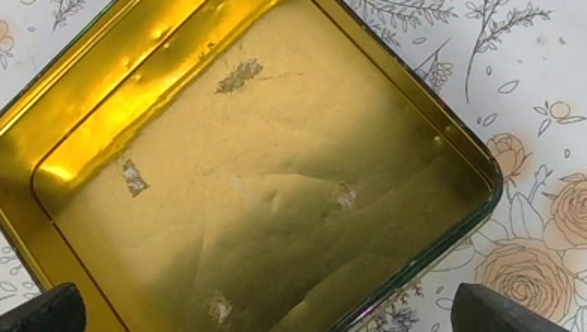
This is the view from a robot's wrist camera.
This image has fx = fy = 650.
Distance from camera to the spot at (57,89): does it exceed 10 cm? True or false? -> true
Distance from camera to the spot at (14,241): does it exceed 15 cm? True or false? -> true
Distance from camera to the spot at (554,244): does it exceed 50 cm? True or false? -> false
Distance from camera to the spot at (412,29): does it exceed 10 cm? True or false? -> true
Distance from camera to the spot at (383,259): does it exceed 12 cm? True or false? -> true
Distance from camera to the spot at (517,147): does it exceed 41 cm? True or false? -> false
